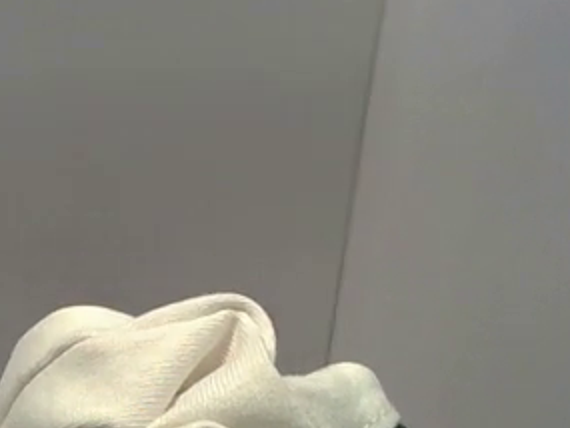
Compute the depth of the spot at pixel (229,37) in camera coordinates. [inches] roughly 10.8 inches
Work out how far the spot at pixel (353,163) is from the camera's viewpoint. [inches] roughly 12.8 inches
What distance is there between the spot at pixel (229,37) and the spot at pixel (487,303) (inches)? roughly 5.0 inches
